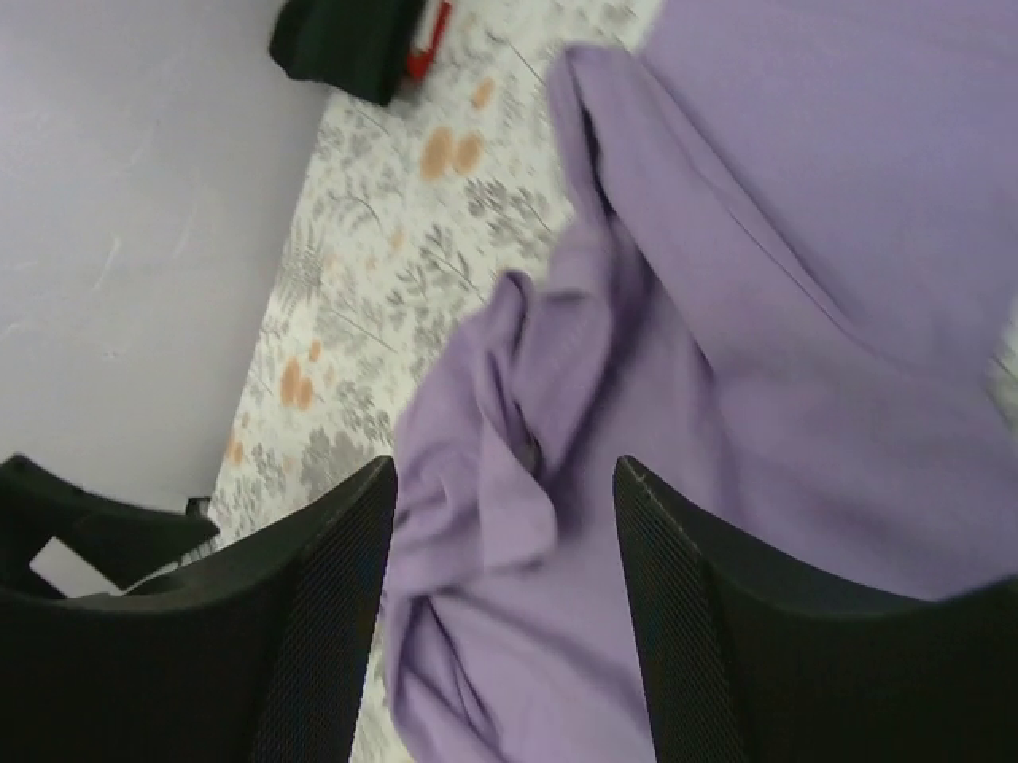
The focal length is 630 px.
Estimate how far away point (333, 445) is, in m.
0.494
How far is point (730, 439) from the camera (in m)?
0.238
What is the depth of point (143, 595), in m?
0.069
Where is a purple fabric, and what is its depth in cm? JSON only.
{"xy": [769, 313], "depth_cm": 23.3}
